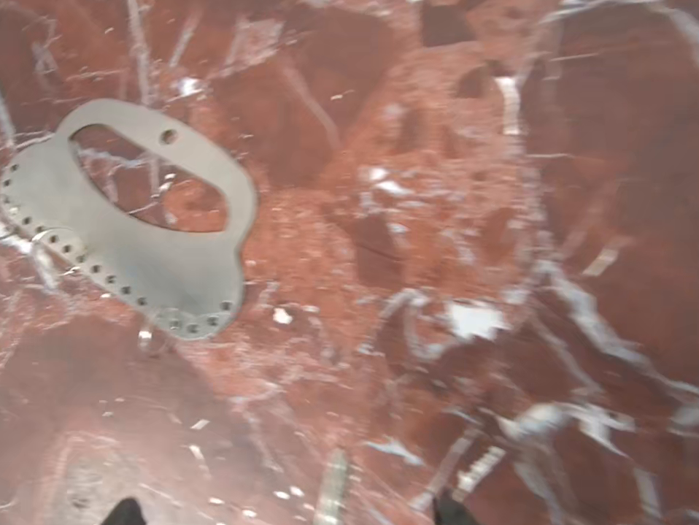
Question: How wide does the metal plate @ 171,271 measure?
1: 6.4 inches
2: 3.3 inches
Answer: 2

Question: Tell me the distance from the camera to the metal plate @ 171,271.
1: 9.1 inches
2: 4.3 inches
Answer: 1

